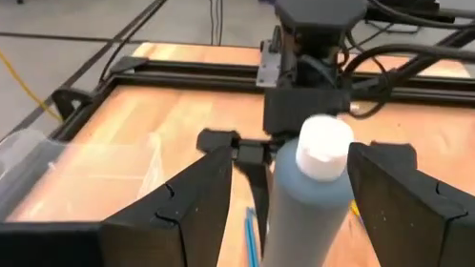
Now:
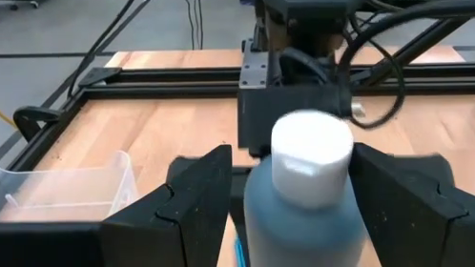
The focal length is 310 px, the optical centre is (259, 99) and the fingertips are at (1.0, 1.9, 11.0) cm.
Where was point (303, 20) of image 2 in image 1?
[308, 34]
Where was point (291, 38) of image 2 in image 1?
[300, 46]
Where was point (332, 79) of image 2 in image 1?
[338, 85]
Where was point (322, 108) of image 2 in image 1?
[329, 107]
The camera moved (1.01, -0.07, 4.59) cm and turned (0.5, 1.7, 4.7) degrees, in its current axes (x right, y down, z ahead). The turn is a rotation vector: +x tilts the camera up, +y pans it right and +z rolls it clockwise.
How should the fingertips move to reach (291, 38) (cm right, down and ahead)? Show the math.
Match in image 1: (300, 46)
Lens distortion: small
With the camera's turn undone = (300, 46) rotated by (-0.5, -1.7, -4.7) degrees = (286, 46)
Disparity in y = 46 − 38 = 8 px, too small to triangulate
Depth by eye ≈ 19.2 cm
Right of the camera = (x − centre x) × depth / focal length = (291 − 259) × 19.2 / 310 = 2.0 cm
Down from the camera = (y − centre y) × depth / focal length = (38 − 99) × 19.2 / 310 = -3.8 cm
From the fingertips = (right, down, depth) − fingertips = (2.0, -3.8, 19.2) − (1.0, 1.9, 11.0) = (1.0, -5.7, 8.2) cm
If I closed now, would that point be between the fingertips? no
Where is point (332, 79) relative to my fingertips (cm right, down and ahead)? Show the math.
Match in image 1: (338, 85)
Lens distortion: small
With the camera's turn undone = (338, 85) rotated by (-0.5, -1.7, -4.7) degrees = (327, 82)
Disparity in x = 327 − 332 = -5 px, too small to triangulate
Depth by eye ≈ 17.2 cm
Right of the camera = (x − centre x) × depth / focal length = (332 − 259) × 17.2 / 310 = 4.1 cm
Down from the camera = (y − centre y) × depth / focal length = (79 − 99) × 17.2 / 310 = -1.1 cm
From the fingertips = (right, down, depth) − fingertips = (4.1, -1.1, 17.2) − (1.0, 1.9, 11.0) = (3.1, -3.0, 6.2) cm
If I closed now, would that point be between the fingertips? no
